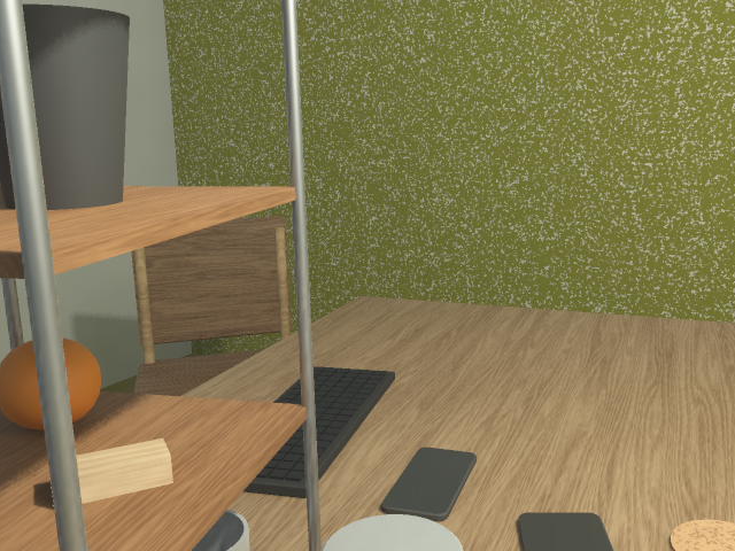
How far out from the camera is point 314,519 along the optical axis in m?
0.573

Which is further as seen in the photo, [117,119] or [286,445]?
[286,445]

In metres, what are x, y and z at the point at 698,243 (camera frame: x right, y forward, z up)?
(1.086, 2.380, 0.104)

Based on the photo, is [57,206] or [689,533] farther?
[689,533]

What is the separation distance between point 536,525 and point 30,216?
0.557m

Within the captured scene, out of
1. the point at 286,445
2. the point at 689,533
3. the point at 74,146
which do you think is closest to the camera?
the point at 74,146

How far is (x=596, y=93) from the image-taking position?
2.461m

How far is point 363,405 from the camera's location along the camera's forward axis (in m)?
0.970

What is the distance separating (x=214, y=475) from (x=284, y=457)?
0.384 meters

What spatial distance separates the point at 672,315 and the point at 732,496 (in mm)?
1862

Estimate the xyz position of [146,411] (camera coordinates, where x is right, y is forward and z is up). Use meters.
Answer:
(-0.162, 0.559, -0.100)

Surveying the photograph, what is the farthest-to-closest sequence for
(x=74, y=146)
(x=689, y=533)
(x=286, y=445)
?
(x=286, y=445) > (x=689, y=533) > (x=74, y=146)

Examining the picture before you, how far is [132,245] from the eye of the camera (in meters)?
0.333

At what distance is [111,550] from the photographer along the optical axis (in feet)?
1.246

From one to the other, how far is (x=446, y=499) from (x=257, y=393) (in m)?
0.412

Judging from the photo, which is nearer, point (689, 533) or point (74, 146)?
point (74, 146)

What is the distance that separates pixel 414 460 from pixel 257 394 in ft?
1.053

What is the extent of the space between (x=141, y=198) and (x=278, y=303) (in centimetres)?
171.3

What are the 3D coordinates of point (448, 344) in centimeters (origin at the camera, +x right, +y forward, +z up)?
(13.8, 126.0, -11.8)

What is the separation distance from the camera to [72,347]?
1.733 ft

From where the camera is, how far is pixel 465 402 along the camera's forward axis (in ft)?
3.296

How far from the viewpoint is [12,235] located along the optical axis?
325 mm

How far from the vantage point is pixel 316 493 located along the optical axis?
57.0 centimetres
